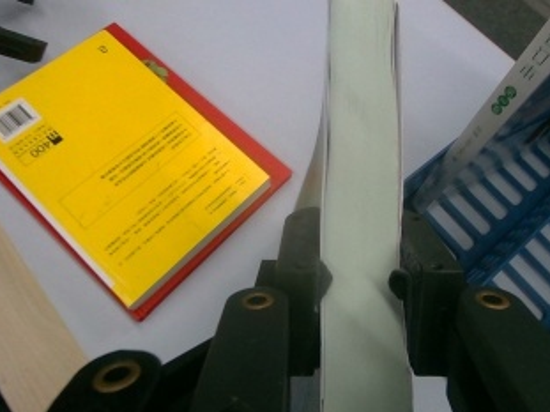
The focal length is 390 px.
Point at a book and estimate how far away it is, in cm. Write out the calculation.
Pixel: (140, 175)
Edge pixels: (45, 224), (187, 85)
Apparent span = √((187 − 45)² + (224 − 85)²) = 199 px
Actual span ≈ 17.0 cm
Depth = focal length × actual span ÷ apparent span = 390 × 17.0 ÷ 199 = 33.3 cm
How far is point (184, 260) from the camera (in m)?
0.299
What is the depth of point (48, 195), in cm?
29.9
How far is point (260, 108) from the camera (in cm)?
37.5
